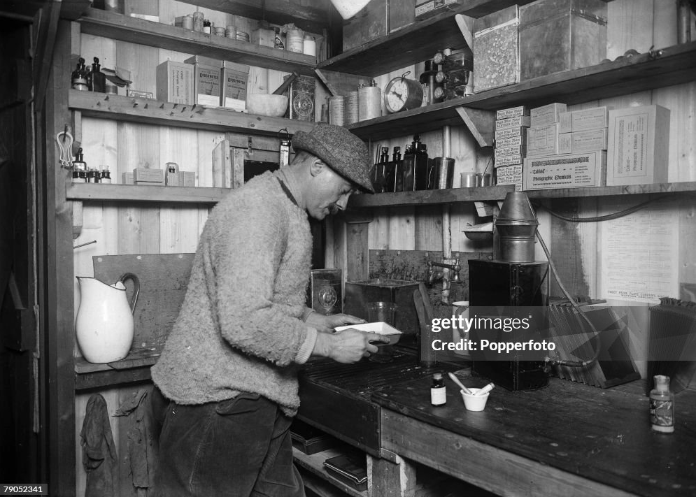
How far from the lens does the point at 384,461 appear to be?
1.83 meters

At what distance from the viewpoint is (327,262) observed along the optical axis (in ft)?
11.3

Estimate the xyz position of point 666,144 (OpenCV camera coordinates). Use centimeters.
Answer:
(108, -35, 190)

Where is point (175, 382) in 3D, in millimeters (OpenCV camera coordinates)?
(-528, 408, 1713)

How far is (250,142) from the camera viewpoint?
303cm

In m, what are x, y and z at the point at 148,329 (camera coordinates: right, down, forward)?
(-0.97, 0.39, 2.72)

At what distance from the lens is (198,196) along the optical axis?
269cm

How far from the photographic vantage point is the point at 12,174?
6.85 feet

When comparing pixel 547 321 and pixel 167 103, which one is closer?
pixel 547 321

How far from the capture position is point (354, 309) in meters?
2.87

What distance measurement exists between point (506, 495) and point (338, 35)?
2665 millimetres

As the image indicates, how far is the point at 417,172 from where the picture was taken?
273 cm

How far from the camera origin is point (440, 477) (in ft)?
6.44

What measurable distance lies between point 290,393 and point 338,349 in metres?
0.22

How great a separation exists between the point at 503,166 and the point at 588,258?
49 centimetres

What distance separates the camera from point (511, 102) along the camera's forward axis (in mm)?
2285

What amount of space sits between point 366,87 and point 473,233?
1024mm

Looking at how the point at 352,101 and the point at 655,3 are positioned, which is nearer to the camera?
the point at 655,3

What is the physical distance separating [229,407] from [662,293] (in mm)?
1541

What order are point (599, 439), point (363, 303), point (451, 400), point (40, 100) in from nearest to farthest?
point (599, 439) < point (451, 400) < point (40, 100) < point (363, 303)

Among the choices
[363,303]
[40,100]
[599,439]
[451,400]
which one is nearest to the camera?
[599,439]

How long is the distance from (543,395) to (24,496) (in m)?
2.08

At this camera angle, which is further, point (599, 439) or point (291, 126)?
point (291, 126)
